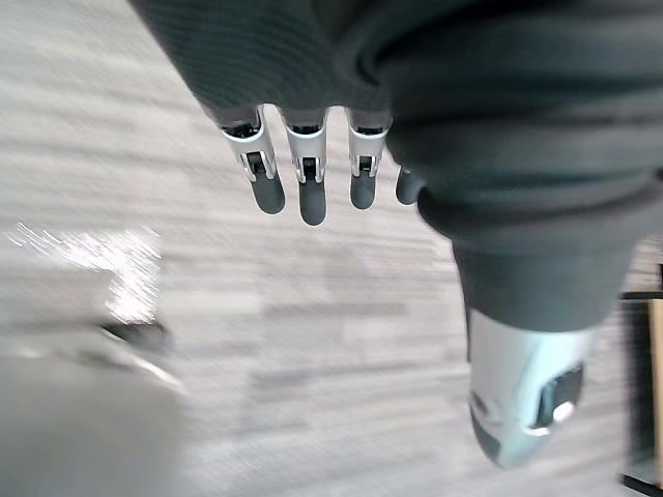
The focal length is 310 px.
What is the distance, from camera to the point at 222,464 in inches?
20.03

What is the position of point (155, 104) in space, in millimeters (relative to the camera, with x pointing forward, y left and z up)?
(525, 310, 256)

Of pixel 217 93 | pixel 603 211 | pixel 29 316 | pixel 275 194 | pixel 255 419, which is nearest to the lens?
pixel 603 211

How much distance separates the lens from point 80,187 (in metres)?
0.47

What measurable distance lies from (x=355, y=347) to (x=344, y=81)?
0.59m

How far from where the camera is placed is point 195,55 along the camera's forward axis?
0.07 metres

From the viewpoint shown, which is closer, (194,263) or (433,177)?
(433,177)

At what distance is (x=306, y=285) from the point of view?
58.8 cm

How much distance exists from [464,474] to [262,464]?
0.46 metres

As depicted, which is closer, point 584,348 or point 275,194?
point 584,348

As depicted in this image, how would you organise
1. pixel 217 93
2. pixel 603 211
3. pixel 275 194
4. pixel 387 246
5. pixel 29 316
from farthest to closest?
pixel 387 246 → pixel 29 316 → pixel 275 194 → pixel 217 93 → pixel 603 211

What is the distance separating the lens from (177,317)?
0.50 metres

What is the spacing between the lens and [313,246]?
0.60 meters

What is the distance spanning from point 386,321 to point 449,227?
608 mm

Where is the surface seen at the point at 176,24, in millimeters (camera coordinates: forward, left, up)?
(61, 32, 45)

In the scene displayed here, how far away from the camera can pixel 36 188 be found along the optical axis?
0.45 metres

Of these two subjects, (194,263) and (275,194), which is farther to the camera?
(194,263)

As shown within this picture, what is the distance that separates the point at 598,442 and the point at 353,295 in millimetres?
902

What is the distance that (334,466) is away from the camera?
1.922 ft

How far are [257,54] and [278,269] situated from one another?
516 millimetres

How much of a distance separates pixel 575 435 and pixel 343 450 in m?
0.71

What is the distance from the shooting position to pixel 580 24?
4.1 centimetres

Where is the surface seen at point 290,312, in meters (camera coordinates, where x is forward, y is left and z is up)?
(0.572, 0.092, -0.102)
